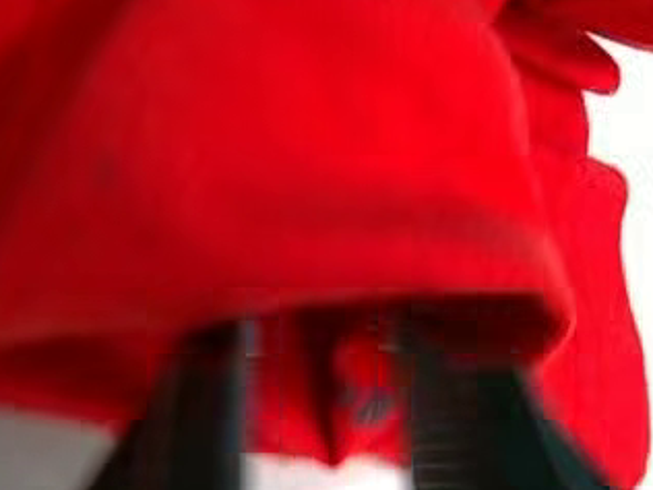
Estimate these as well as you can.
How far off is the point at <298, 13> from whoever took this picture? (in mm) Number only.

109

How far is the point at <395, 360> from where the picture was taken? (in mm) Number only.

92

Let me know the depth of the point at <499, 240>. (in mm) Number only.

92

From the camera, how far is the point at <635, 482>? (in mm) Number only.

167

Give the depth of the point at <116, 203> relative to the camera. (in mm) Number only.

86

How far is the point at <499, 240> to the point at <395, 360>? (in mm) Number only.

18

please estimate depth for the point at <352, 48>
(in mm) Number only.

105

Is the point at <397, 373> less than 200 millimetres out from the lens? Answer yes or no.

yes

